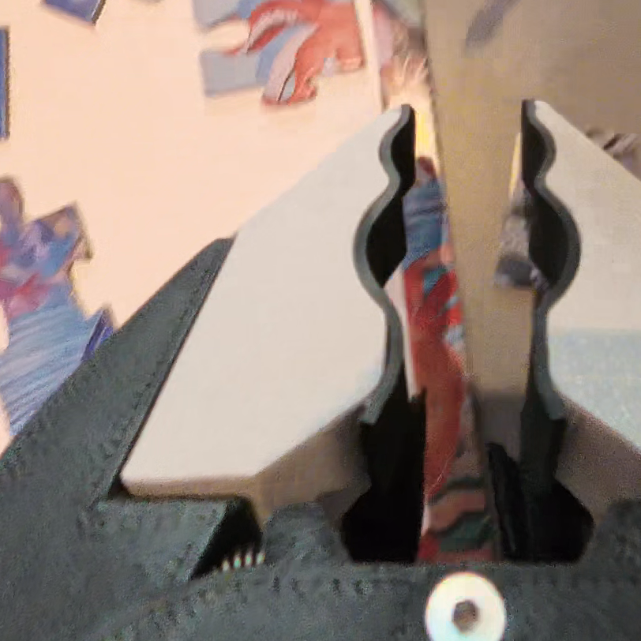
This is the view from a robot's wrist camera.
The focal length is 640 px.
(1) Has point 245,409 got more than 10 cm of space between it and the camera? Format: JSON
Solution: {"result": false}
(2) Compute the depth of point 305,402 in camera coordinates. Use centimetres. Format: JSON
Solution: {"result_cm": 7.6}
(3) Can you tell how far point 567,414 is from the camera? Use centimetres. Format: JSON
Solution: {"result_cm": 6.9}
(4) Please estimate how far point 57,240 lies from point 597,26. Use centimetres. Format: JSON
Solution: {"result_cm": 16.4}
